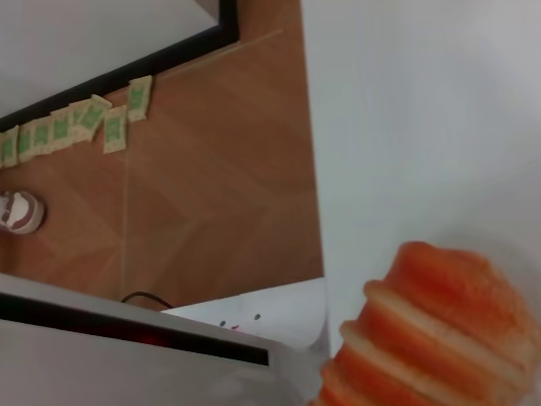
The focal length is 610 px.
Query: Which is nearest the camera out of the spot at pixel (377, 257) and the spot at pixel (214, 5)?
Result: From the camera's viewpoint, the closer of the spot at pixel (377, 257) and the spot at pixel (214, 5) is the spot at pixel (377, 257).
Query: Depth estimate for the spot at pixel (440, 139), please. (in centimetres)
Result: Measured from the camera, the spot at pixel (440, 139) is 24.8 centimetres away.
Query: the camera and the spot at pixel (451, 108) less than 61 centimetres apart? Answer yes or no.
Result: Yes.
